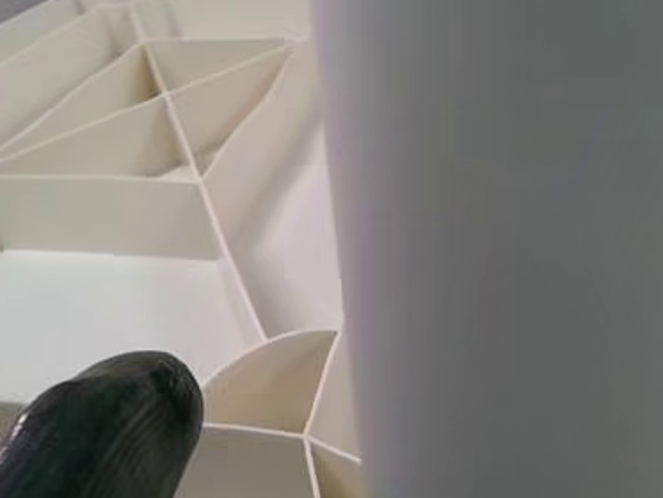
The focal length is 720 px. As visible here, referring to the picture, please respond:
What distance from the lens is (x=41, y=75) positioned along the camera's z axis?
1.231 feet

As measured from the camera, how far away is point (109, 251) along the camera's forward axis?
0.833 feet

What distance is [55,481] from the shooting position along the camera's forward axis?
6.2cm

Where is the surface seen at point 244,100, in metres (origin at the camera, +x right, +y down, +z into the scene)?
(-0.038, -0.065, 0.324)

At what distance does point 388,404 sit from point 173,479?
1.40 inches

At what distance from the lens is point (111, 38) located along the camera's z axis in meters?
0.425

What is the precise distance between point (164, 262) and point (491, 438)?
0.205 m

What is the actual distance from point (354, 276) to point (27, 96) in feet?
1.122

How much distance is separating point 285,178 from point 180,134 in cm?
5.2

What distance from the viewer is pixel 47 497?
2.37 inches

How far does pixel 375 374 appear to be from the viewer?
6.0 centimetres

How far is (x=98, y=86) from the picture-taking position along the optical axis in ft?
1.111

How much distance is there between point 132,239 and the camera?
25.2 centimetres

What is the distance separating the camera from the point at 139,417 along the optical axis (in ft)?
0.243

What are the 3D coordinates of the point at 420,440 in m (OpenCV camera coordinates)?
(0.007, 0.015, 0.057)

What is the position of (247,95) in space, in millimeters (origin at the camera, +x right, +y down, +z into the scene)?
(-37, -68, 326)
